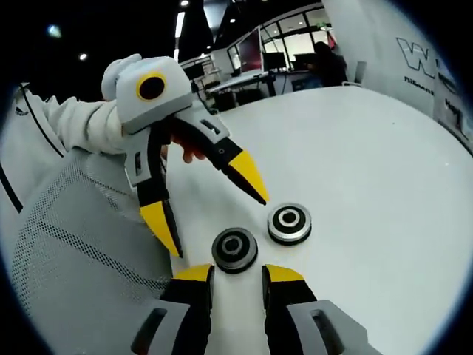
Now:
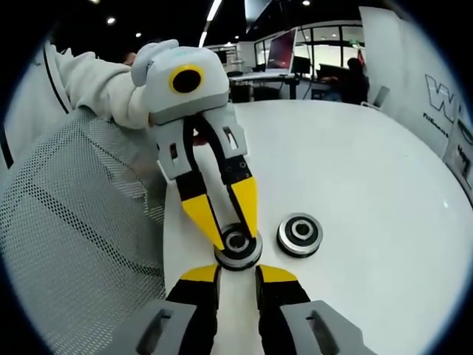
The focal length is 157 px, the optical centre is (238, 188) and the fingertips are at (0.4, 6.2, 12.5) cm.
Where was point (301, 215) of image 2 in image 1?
[287, 205]
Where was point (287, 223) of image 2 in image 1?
[274, 215]
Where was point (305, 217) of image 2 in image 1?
[291, 205]
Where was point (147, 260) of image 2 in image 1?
[161, 276]
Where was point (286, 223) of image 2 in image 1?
[273, 215]
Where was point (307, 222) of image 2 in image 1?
[293, 210]
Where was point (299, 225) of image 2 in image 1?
[286, 215]
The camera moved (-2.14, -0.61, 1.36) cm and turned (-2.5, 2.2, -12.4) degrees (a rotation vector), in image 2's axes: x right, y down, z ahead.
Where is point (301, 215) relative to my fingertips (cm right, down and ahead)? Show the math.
In image 1: (287, 205)
Lens distortion: too large to triangulate
Depth by eye ≈ 14.3 cm
Right of the camera ≈ 6.1 cm
Down from the camera ≈ 2.7 cm
From the fingertips = (right, down, depth) - fingertips = (6.1, 2.7, 14.3) - (0.4, 6.2, 12.5) = (5.7, -3.5, 1.8) cm
If I closed now, would that point be between the fingertips? no
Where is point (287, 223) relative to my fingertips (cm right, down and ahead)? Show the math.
In image 1: (274, 215)
Lens distortion: too large to triangulate
Depth by eye ≈ 13.8 cm
Right of the camera ≈ 4.6 cm
Down from the camera ≈ 3.3 cm
From the fingertips = (right, down, depth) - fingertips = (4.6, 3.3, 13.8) - (0.4, 6.2, 12.5) = (4.2, -2.9, 1.3) cm
If I closed now, would that point be between the fingertips? no
